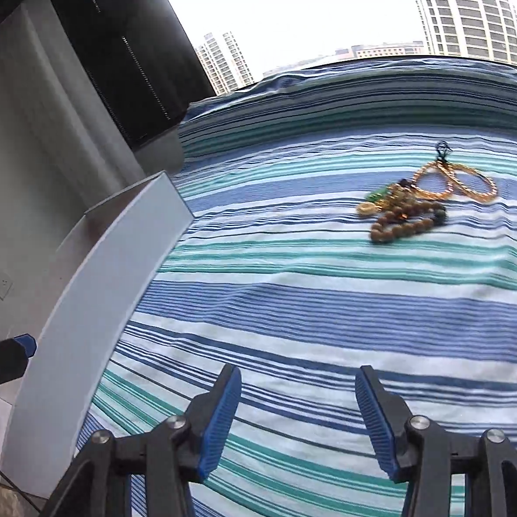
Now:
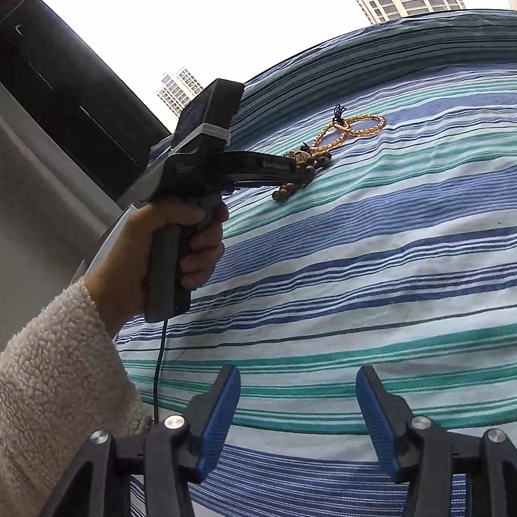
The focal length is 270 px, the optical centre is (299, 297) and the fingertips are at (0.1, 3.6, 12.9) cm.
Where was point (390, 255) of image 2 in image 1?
[512, 390]
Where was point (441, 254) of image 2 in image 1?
out of view
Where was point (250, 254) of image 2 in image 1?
[341, 317]
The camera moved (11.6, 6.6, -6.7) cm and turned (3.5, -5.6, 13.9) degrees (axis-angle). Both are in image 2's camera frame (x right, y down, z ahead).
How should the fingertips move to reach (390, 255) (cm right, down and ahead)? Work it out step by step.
Match in image 1: (512, 390)
Lens distortion: too large to triangulate
Depth: about 19.0 cm
Right of the camera: about 6.7 cm
Down from the camera: about -3.1 cm
From the fingertips = (right, down, depth) - fingertips = (6.7, -3.1, 19.0) - (0.1, 3.6, 12.9) = (6.6, -6.7, 6.1) cm
Between the fingers? no
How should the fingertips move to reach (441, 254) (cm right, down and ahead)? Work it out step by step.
Match in image 1: out of view, so can't triangulate
Depth: about 16.3 cm
Right of the camera: about 9.6 cm
Down from the camera: about -2.9 cm
From the fingertips = (right, down, depth) - fingertips = (9.6, -2.9, 16.3) - (0.1, 3.6, 12.9) = (9.5, -6.5, 3.4) cm
Between the fingers? no
